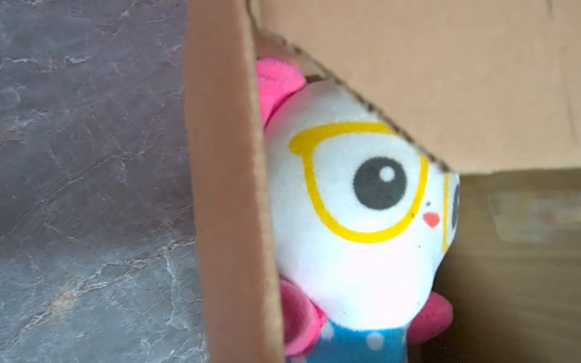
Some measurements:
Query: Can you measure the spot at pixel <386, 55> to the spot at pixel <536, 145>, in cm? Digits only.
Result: 3.3
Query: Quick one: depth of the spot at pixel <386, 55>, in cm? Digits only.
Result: 6.6
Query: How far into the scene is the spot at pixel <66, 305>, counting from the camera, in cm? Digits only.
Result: 18.4
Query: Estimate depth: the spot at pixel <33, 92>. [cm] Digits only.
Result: 20.3
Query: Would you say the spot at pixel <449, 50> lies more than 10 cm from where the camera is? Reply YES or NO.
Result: NO.
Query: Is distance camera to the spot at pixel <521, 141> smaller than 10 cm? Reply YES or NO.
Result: YES.
